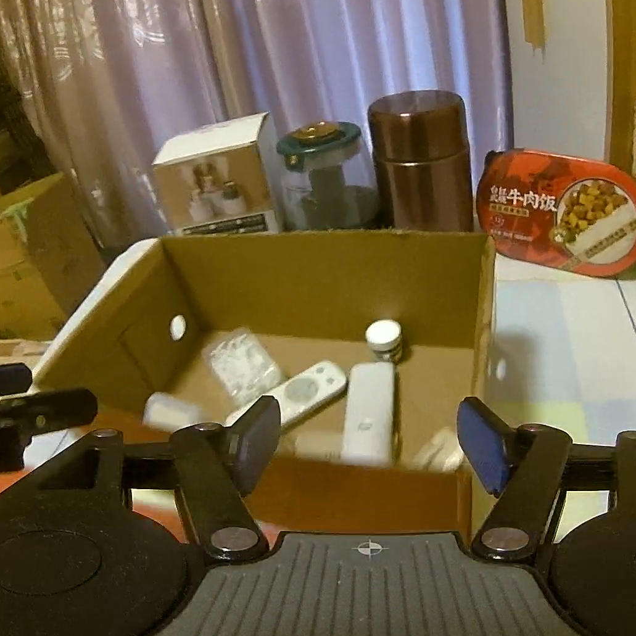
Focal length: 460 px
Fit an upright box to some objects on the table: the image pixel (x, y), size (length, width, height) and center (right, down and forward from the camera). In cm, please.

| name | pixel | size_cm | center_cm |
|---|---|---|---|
| clear jar | [384, 337] | [2.8, 2.5, 3.3] | [6.3, 2.6, 42.5] |

